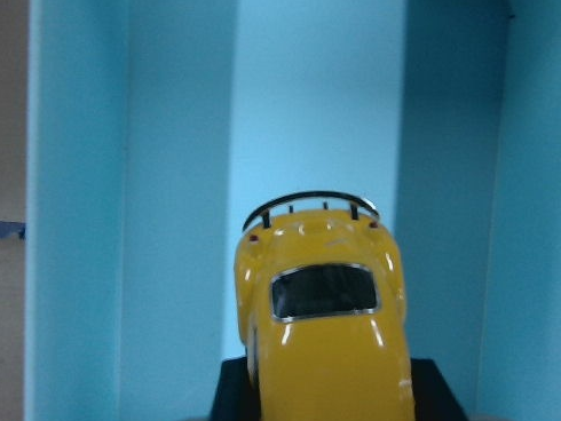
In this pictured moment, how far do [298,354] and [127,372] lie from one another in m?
0.213

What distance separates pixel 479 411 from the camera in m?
0.325

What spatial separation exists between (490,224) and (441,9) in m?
0.129

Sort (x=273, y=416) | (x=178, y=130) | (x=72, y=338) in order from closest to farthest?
(x=273, y=416) < (x=72, y=338) < (x=178, y=130)

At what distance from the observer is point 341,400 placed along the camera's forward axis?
130 millimetres

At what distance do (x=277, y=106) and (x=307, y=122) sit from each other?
0.019m

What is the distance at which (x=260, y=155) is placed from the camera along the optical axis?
1.006 feet

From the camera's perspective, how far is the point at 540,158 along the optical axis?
0.892 feet

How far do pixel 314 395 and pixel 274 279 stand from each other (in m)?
0.031

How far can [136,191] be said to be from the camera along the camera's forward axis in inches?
12.02

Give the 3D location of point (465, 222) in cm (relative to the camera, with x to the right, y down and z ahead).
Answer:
(11.0, 0.7, 31.5)

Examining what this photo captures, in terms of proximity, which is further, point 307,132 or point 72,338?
point 307,132

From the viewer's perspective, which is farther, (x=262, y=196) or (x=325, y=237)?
(x=262, y=196)

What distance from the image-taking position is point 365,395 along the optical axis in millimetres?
131

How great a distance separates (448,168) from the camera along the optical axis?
31.1cm

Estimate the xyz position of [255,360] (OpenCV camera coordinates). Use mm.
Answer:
(-6, 39, 140)

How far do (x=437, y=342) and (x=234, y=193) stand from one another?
0.152m

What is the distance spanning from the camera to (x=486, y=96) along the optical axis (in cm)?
30.7

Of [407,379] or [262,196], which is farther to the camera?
[262,196]

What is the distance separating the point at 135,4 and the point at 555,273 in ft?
0.859

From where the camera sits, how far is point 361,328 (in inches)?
5.26

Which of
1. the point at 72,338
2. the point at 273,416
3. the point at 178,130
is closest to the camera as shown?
the point at 273,416

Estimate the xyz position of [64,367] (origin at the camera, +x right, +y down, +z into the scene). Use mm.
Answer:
(-99, 72, 248)
